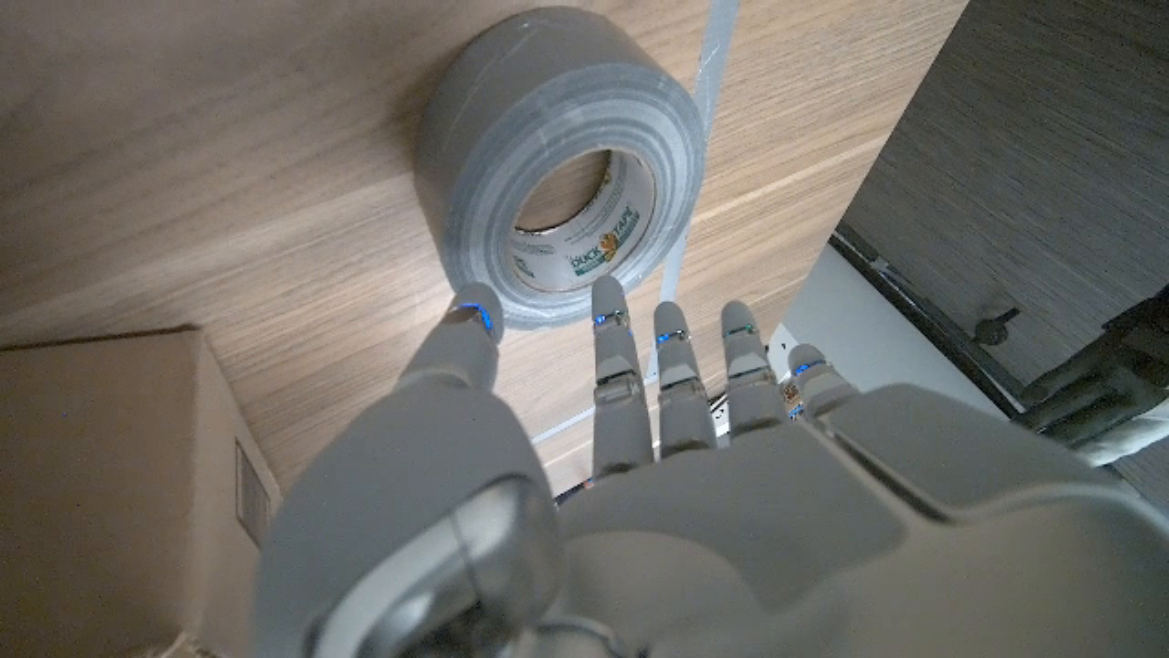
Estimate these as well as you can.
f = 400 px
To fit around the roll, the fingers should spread 135 millimetres.
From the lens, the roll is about 146 millimetres away.
